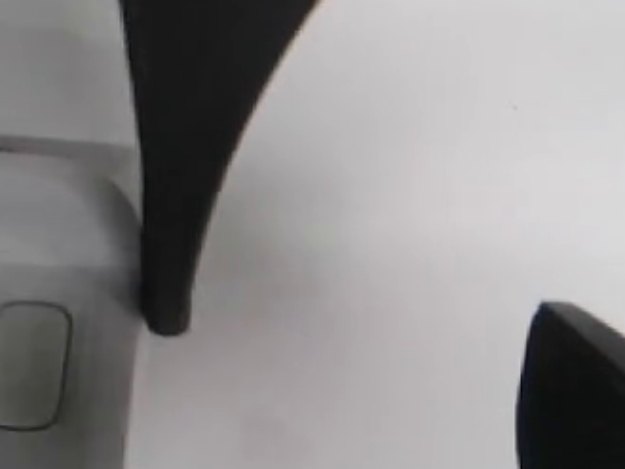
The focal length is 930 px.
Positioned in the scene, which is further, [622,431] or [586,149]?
[586,149]

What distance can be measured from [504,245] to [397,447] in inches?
1.70

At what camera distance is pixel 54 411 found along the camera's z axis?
13.6 centimetres

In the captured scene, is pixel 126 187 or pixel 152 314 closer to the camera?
pixel 152 314

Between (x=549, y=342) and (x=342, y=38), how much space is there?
0.10 metres

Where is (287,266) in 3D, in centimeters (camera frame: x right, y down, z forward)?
(-0.5, 0.6, 17.6)

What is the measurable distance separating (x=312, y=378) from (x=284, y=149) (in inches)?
1.72

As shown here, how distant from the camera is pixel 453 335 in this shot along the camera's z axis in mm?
178

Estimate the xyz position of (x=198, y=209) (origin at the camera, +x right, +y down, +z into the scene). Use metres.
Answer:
(-0.015, -0.003, 0.123)

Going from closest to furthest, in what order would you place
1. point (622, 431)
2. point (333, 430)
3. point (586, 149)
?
point (622, 431) → point (333, 430) → point (586, 149)

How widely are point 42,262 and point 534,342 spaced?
0.07 meters

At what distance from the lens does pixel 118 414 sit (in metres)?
0.14

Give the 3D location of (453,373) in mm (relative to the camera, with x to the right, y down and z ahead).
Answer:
(25, 25, 177)

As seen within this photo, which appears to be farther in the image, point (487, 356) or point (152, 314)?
point (487, 356)

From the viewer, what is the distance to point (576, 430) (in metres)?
0.10

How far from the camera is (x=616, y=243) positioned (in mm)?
188

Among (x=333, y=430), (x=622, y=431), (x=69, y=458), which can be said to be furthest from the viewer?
(x=333, y=430)

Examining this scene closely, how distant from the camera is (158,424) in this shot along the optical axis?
0.17m

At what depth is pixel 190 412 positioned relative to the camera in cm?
16.7

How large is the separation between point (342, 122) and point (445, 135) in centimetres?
2.1

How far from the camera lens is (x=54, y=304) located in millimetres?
139

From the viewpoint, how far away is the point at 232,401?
0.554ft

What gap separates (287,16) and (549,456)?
5.4 centimetres
